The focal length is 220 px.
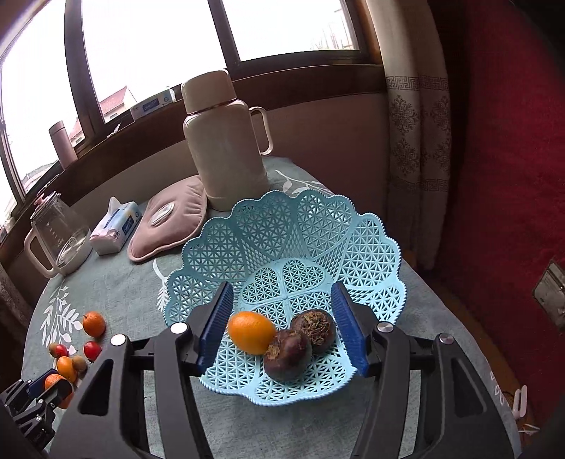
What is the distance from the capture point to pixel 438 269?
0.88m

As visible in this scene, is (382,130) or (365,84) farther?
(382,130)

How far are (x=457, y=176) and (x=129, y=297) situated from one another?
1.05m

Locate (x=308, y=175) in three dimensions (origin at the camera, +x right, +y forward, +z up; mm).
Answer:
(60, 440, 117)

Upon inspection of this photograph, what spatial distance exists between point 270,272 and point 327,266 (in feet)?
0.21

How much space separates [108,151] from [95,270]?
0.35 metres

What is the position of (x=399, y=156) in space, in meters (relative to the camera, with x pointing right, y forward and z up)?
(0.450, 0.694, 0.281)

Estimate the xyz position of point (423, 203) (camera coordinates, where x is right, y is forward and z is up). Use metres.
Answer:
(0.583, 0.742, 0.116)

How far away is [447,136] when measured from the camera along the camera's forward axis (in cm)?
55.3

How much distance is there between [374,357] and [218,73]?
376 mm

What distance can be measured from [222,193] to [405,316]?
1.074 ft

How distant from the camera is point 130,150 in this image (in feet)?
1.54

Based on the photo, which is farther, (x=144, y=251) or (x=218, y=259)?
(x=144, y=251)

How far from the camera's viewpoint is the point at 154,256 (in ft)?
1.01

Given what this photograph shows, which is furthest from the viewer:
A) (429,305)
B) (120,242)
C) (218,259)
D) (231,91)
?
(120,242)

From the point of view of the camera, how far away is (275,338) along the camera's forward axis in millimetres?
149

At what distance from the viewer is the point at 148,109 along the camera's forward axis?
433mm

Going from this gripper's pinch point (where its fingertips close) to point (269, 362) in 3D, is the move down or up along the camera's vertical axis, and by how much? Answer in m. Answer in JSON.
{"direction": "down", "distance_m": 0.059}

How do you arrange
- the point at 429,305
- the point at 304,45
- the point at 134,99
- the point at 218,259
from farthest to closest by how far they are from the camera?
the point at 304,45 > the point at 134,99 > the point at 218,259 > the point at 429,305

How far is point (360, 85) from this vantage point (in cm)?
58.3

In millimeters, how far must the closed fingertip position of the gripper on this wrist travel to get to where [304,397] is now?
67

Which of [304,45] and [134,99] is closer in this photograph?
[134,99]

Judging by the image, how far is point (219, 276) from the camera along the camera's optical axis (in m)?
0.24

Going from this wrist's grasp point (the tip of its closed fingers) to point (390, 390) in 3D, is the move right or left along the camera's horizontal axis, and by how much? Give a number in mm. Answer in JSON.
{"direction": "right", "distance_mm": 30}

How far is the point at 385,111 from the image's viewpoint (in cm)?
67.0

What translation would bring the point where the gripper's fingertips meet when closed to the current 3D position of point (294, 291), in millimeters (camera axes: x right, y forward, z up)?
(14, 90, -25)

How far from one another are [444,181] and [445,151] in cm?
11.7
